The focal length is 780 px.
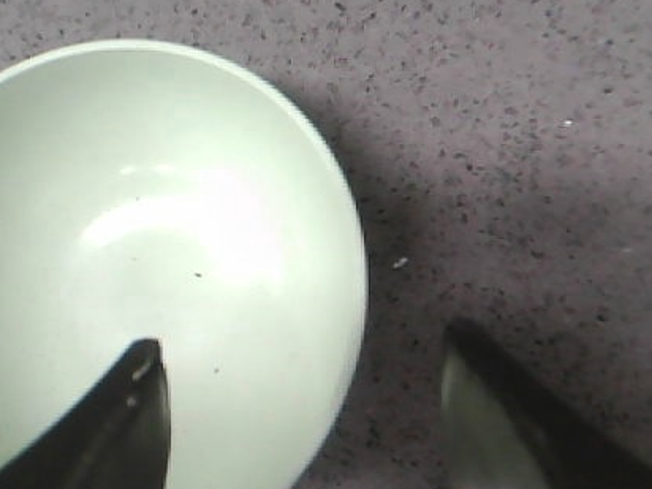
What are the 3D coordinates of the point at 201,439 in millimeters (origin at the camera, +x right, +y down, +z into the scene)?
(-37, 57, 234)

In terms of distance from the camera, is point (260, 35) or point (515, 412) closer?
point (515, 412)

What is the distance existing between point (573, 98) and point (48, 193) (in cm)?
17.3

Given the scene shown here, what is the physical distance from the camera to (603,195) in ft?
0.81

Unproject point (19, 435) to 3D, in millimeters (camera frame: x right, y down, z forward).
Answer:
(-91, 57, 235)

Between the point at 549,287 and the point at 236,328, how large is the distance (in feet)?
0.32

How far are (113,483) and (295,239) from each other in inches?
6.22

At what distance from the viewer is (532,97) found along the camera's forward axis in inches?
10.11

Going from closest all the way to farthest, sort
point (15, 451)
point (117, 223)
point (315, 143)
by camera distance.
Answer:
1. point (315, 143)
2. point (15, 451)
3. point (117, 223)

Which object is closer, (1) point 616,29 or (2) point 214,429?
(2) point 214,429

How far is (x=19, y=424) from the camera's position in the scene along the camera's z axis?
0.24 metres

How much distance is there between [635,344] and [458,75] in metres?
0.10

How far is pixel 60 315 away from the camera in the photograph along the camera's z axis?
0.25 m

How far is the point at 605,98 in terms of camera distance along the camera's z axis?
0.836 feet

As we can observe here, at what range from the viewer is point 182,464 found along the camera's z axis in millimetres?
228

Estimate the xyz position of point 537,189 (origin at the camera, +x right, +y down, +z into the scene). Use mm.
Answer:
(67, -18, 250)

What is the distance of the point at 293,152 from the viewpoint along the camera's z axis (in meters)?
0.21

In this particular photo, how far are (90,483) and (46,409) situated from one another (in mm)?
183

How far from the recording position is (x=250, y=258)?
251 millimetres

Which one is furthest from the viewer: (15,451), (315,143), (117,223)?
(117,223)

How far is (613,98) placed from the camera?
0.26 m

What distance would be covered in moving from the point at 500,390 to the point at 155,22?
0.22 m

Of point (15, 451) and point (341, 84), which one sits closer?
point (15, 451)
